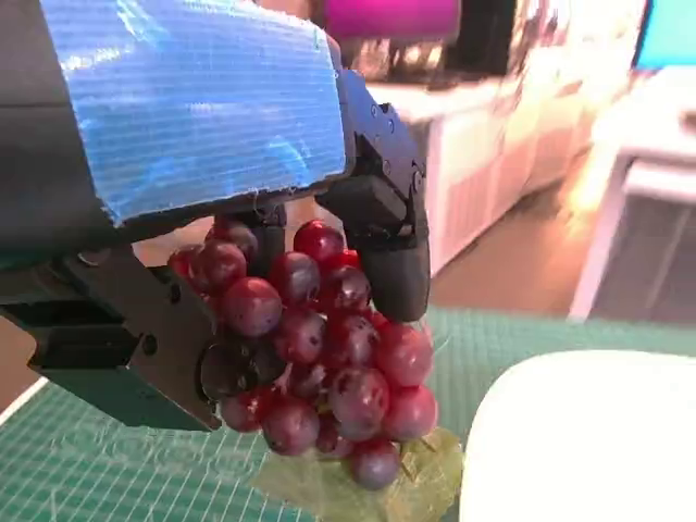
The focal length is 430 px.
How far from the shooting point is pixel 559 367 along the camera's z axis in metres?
0.22

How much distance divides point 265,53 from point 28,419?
1.002 feet

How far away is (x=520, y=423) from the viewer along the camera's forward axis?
20.2 centimetres

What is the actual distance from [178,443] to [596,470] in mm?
234

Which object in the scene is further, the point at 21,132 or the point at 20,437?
the point at 20,437

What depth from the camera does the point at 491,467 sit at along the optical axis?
17.3cm

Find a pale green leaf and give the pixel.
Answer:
(356, 491)

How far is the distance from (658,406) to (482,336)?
0.12 metres

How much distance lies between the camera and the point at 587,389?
230 millimetres

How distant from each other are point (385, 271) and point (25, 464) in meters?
0.24

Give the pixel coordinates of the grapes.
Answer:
[317, 348]

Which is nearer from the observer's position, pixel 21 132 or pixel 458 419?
pixel 21 132

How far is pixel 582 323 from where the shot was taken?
347 millimetres

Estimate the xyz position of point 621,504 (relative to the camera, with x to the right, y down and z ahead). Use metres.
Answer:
(0.140, 0.123, 0.216)

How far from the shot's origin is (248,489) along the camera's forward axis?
0.22m

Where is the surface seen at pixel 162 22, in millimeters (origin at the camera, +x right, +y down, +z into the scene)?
(-23, -30, 53)

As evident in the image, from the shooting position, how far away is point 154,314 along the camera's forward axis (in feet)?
0.26

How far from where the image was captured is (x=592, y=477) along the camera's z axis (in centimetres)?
22.3
